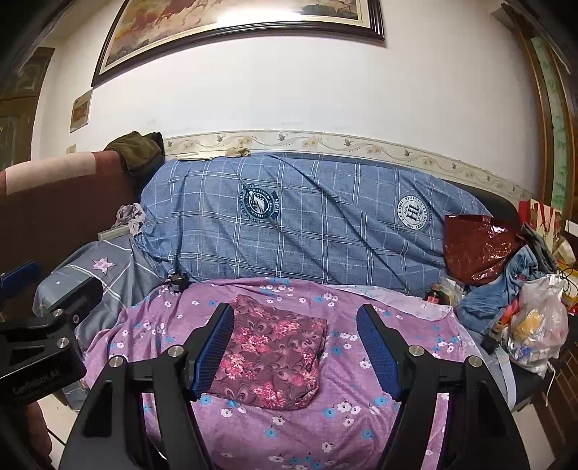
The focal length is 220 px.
1. Let me know whether the spot at (419, 181) is farther from the camera than 10 inches. Answer yes or no.
yes
2. depth from camera for the spot at (156, 204)
(Unit: inches)
roughly 29.0 inches
3. Range to the spot at (265, 261), in inches?
roughly 28.5 inches
4. Depth estimate for the spot at (168, 167), please. (Unit: inches)
roughly 30.2 inches
5. At what distance from the camera does the spot at (436, 181) appear, in inches?
roughly 28.7 inches
